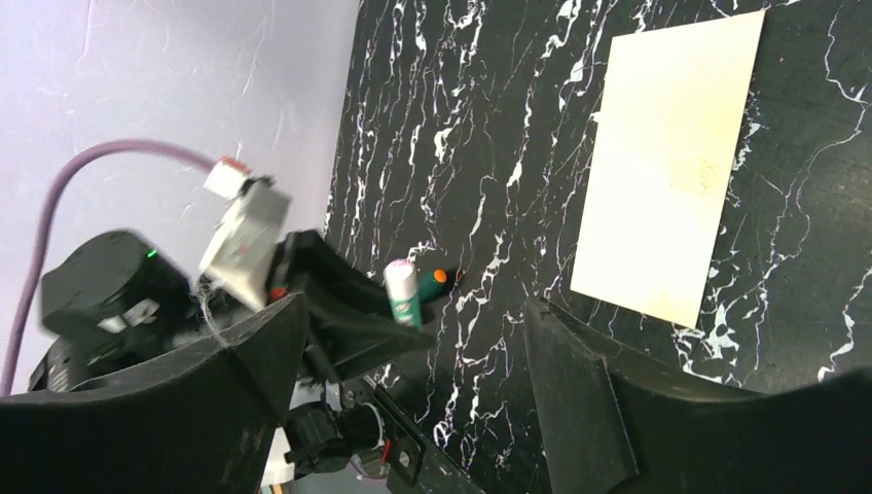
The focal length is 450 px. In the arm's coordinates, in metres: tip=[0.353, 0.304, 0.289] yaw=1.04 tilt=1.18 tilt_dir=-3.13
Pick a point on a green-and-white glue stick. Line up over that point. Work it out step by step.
Green-and-white glue stick: at (401, 280)
Spot straight below the gripper: (710, 283)
Offset right in the picture ≈ -0.134 m
Offset up in the picture ≈ 0.004 m
Picture right, in the arm's axes = (cos(yaw), sin(yaw)) = (cos(1.04), sin(1.04)) = (0.506, 0.862)
Picture up, in the arm's axes = (-sin(yaw), cos(yaw)) = (-0.862, 0.506)
Move = offset right · picture right + offset up · picture up = -0.134 · (0.506, 0.862) + 0.004 · (-0.862, 0.506) = (-0.071, -0.113) m
Target = tip + move = (0.353, 0.304) + (-0.071, -0.113) = (0.282, 0.191) m
Length of the move = √((-0.071)² + (-0.113)²) = 0.133 m
Lined up to begin with (within 0.02 m)? 0.133 ≥ 0.02, so no
